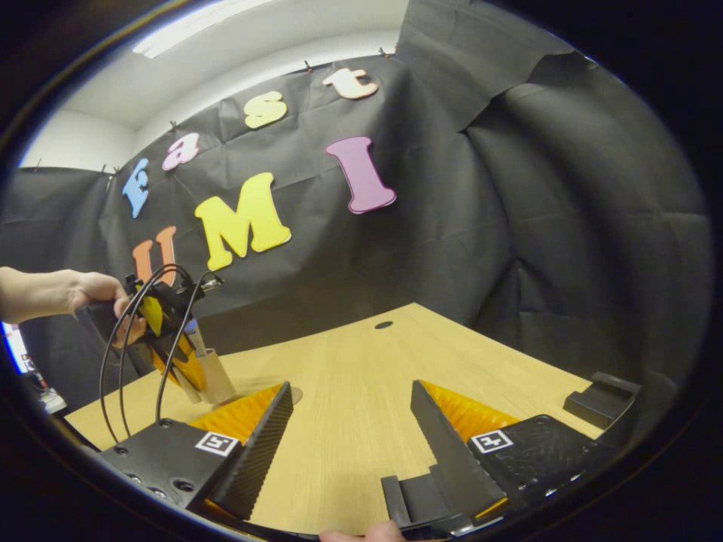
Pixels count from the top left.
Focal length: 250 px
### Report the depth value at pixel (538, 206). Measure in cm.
roughly 51.7 centimeters

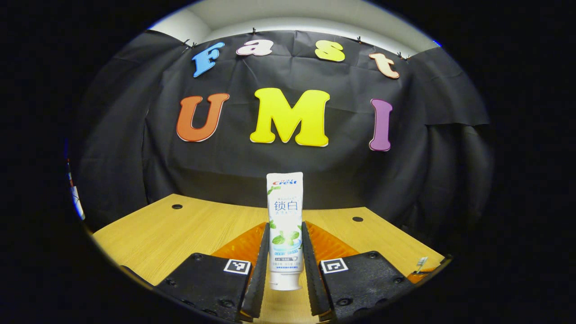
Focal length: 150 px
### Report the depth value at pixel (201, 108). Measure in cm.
roughly 57.3 centimeters

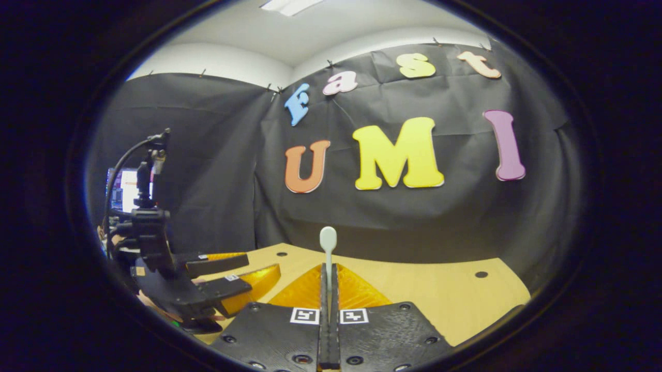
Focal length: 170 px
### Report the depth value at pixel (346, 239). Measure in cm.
roughly 73.5 centimeters

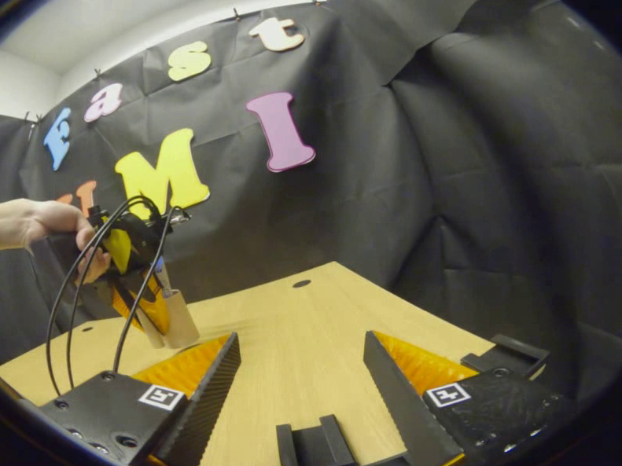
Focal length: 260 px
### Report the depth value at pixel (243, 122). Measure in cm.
roughly 78.3 centimeters

